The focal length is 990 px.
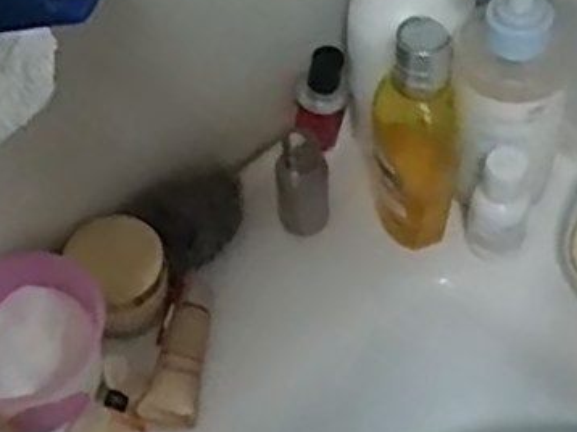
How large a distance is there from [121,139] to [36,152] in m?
0.06

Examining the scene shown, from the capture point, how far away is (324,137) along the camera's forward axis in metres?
0.65

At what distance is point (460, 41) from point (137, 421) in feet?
0.90

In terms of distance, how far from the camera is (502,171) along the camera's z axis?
0.55 meters

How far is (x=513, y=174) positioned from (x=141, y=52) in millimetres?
224

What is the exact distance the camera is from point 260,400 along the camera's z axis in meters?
0.57

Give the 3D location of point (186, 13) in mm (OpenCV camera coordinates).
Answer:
(-61, -120, 584)

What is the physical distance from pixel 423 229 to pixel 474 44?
11.3 centimetres

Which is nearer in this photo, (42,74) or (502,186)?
(42,74)

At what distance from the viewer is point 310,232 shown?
61.4 centimetres

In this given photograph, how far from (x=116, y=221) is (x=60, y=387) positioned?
0.340ft

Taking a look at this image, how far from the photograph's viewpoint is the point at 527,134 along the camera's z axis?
22.17 inches

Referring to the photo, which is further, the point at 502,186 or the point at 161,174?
the point at 161,174

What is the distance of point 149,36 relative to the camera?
1.876ft

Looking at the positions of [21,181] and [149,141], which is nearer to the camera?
[21,181]

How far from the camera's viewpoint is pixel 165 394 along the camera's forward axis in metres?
0.56

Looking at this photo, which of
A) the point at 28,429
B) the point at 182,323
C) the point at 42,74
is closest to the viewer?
the point at 42,74

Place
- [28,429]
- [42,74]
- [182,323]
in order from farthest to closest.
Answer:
[182,323], [28,429], [42,74]

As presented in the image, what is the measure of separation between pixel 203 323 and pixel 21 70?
242 millimetres

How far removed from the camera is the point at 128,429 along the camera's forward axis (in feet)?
1.77

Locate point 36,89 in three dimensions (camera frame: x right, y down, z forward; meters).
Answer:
(-0.099, -0.050, 0.385)

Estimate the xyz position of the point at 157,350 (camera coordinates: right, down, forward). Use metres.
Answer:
(-0.075, 0.077, 0.567)

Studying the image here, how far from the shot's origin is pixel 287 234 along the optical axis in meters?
0.62
